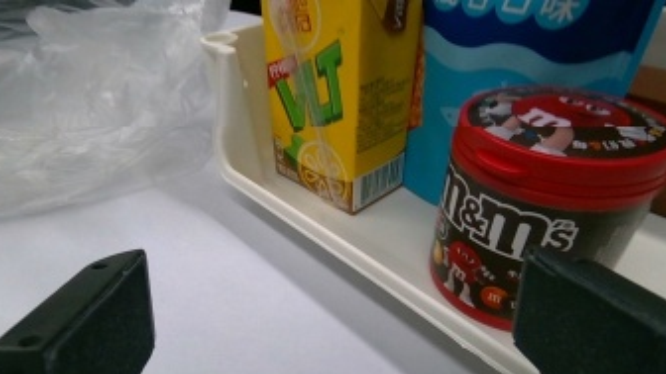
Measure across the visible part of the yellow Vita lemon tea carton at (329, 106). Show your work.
Real size ≈ 7.8 cm
Endpoints: (270, 106), (421, 106)
Apparent size = 421 - 270 = 151 px
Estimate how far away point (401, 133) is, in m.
0.22
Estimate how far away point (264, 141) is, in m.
0.25
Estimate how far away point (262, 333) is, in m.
0.17
